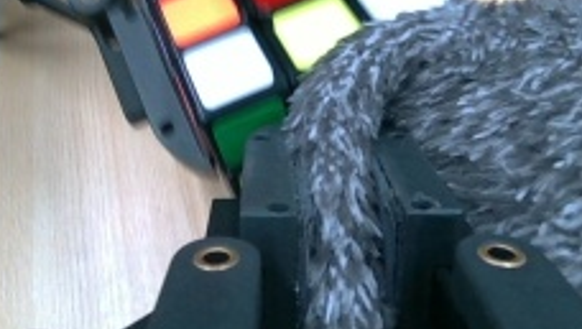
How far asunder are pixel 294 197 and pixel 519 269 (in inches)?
1.12

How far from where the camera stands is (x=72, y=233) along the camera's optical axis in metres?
0.220

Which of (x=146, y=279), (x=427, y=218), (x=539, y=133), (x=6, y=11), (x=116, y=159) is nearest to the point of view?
(x=427, y=218)

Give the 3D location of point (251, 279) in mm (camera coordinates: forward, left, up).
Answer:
(64, 5, -13)

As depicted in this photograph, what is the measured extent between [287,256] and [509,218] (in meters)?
0.040

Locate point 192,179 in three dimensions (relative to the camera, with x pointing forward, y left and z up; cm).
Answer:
(23.2, 4.1, -0.6)

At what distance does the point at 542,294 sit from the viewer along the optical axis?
0.062m

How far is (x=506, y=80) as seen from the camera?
9.4 cm

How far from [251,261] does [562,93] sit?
61mm

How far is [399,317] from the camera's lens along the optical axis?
3.00 inches

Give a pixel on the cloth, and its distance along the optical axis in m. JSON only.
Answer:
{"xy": [529, 167], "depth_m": 0.090}

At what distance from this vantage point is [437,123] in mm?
92

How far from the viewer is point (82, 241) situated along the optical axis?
0.713 ft

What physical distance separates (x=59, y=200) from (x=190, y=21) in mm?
147

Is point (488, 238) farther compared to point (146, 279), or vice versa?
point (146, 279)

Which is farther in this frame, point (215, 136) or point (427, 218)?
point (215, 136)

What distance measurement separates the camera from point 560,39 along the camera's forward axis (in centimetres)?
9.6

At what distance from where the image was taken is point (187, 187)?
9.03 inches
